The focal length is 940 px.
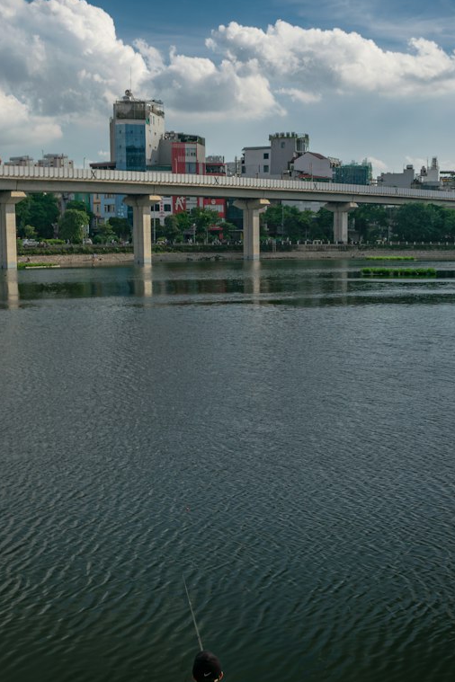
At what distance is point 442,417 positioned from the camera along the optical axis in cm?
2334

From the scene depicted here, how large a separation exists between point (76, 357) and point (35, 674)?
85.1ft

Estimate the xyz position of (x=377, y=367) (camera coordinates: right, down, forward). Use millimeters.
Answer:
(5088, 922, 32293)

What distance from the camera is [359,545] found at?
45.0 ft

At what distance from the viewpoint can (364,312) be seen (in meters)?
53.5

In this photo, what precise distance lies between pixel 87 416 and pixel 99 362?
10217 mm

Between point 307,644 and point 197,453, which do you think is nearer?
point 307,644

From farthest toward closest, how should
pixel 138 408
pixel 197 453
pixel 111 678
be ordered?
pixel 138 408, pixel 197 453, pixel 111 678

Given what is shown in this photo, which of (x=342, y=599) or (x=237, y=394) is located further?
(x=237, y=394)

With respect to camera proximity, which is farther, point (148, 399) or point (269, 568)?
point (148, 399)

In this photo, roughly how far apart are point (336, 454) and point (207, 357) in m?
16.1

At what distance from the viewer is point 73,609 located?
1150 centimetres

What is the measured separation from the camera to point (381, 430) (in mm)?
21632

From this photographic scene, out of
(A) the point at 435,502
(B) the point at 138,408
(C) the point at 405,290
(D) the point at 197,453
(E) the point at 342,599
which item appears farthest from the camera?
(C) the point at 405,290

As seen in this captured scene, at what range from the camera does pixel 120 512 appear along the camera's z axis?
1530cm

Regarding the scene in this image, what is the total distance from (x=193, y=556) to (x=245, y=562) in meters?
0.77

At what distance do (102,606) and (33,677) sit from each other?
1.85 meters

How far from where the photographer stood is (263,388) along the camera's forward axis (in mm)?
27773

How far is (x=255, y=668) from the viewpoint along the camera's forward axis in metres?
10.0

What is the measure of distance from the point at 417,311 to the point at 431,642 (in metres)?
44.8

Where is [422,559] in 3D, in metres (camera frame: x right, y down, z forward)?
(2.75, 3.09, 13.16)

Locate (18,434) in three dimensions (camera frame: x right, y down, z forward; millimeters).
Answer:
(-4825, 2165, 21533)

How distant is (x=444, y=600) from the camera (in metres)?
11.8
